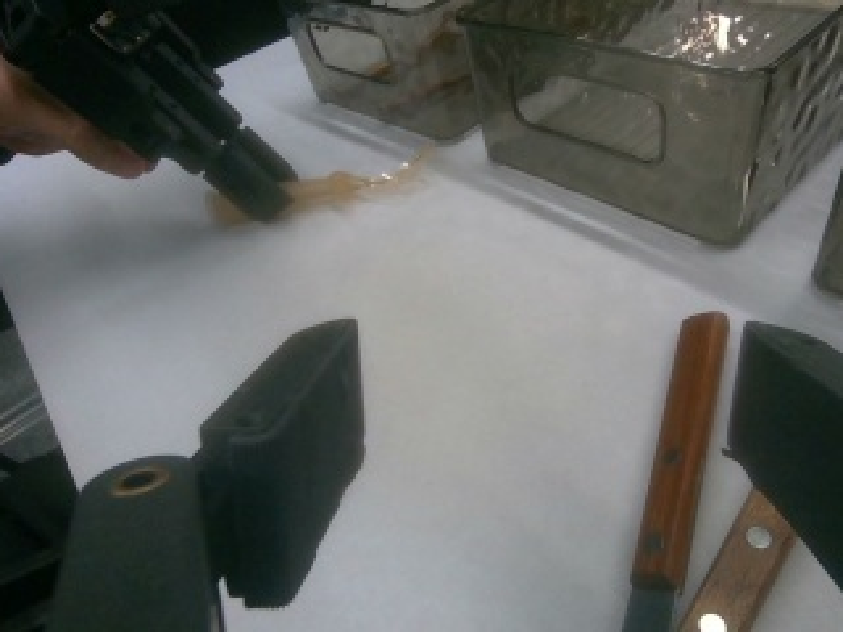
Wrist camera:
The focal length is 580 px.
Is the breadth of the handle at (659, 564) smaller than 1.3 inches?
(A) Yes (B) No
Answer:
A
Estimate depth: the handle at (659, 564).
(A) 12 inches (B) 6 inches
Answer:
B
